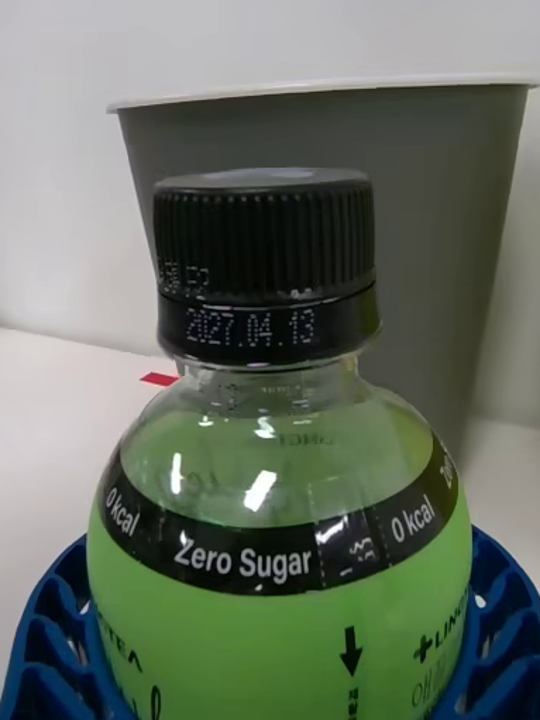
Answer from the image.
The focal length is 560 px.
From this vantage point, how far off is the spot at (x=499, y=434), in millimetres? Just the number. 395
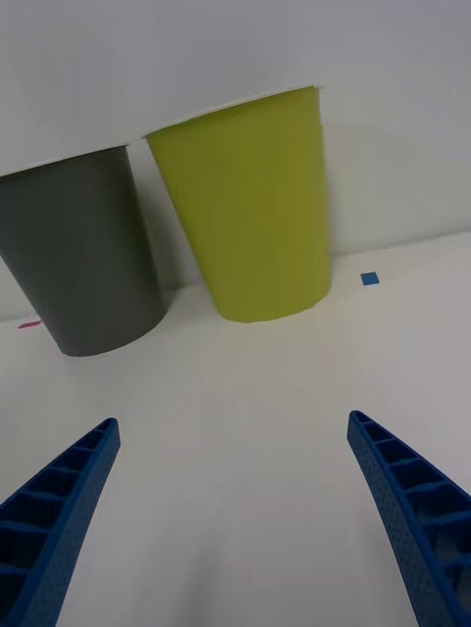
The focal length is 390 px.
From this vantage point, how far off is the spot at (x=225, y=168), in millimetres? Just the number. 379
